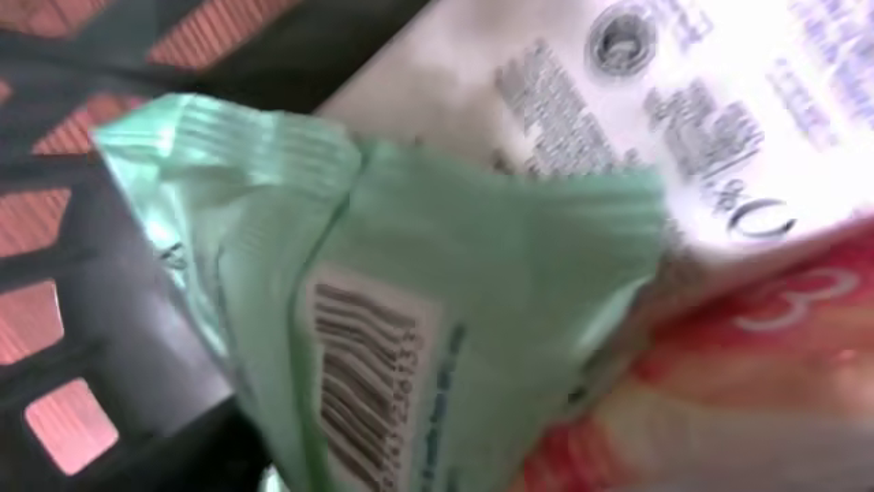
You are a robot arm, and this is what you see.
If the white printed package seen at <656, 110> were nudged slightly to the right from the camera's view, would the white printed package seen at <656, 110> and the pale green packet seen at <451, 315> end up closer together or further apart?
Answer:
further apart
Should I advise someone starting from the white printed package seen at <656, 110> to search to the left in the image for the pale green packet seen at <451, 315>?
Answer:
yes
